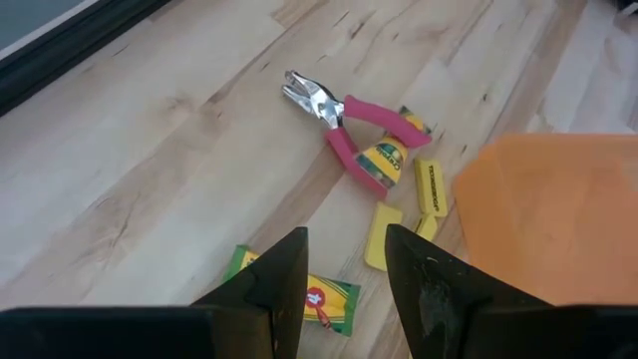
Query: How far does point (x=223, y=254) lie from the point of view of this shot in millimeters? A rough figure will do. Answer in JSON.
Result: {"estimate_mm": 239}
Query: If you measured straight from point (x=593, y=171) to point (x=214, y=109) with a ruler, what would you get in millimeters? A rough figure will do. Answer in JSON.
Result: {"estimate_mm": 395}
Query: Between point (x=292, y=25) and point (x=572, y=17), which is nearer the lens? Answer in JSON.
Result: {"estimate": "point (x=292, y=25)"}
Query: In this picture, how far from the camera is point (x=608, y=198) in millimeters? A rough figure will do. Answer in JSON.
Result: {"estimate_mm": 341}
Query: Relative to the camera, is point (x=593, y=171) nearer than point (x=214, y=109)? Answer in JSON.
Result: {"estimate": false}
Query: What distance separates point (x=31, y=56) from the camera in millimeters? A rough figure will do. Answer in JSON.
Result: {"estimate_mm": 240}
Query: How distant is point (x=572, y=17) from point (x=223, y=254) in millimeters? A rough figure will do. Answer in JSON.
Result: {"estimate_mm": 537}
